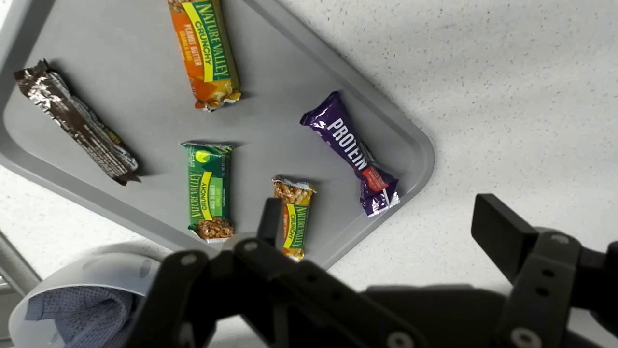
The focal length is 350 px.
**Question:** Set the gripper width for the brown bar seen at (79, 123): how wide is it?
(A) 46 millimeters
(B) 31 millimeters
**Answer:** (B)

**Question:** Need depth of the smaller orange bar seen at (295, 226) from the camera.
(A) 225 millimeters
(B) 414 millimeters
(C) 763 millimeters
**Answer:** (B)

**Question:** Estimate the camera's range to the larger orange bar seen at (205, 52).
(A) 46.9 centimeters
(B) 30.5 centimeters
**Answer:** (B)

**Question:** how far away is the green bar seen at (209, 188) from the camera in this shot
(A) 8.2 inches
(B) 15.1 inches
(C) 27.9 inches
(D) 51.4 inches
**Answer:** (B)

